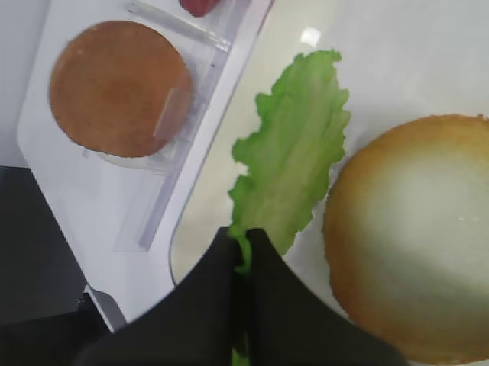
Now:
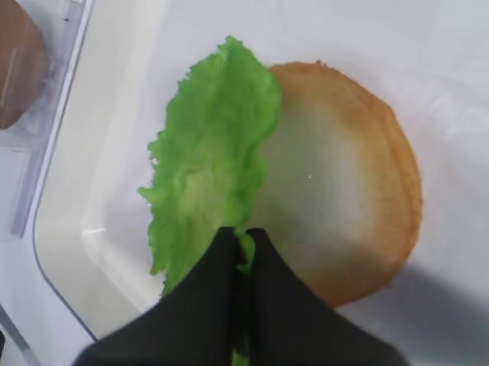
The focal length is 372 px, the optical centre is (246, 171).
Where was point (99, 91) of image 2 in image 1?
[242, 129]
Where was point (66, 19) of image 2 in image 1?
[213, 65]
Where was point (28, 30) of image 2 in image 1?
[182, 73]
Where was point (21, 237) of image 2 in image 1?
[147, 250]
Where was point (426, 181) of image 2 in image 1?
out of view
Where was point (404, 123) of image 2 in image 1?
out of view
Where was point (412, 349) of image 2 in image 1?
out of view
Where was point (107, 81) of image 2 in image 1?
[250, 120]
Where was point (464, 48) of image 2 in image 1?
out of view
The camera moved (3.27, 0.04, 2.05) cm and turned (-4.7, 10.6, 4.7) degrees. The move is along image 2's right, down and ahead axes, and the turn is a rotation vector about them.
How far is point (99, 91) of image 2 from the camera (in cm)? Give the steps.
Same point in image 1: (242, 129)
Lens distortion: small
Corrected for the turn = (242, 129) rotated by (4.7, -10.6, -4.7) degrees = (167, 100)
Parallax in x = 167 - 99 = 68 px
Pixels from centre = 167 - 246 = -79 px
Depth = (focal length · move right - pixels from centre · move ahead) / parallax = (372 · 3.27 - (-79) · 2.05) / 68 = (1216.44 - (-161.95)) / 68 = 1378.39 / 68 = 20.3 cm
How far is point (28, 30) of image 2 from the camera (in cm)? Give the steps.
Same point in image 1: (182, 73)
Lens distortion: small
Corrected for the turn = (182, 73) rotated by (4.7, -10.6, -4.7) degrees = (95, 42)
Parallax in x = 95 - 28 = 67 px
Pixels from centre = 95 - 246 = -151 px
Depth = (focal length · move right - pixels from centre · move ahead) / parallax = (372 · 3.27 - (-151) · 2.05) / 67 = (1216.44 - (-309.55)) / 67 = 1525.99 / 67 = 22.8 cm
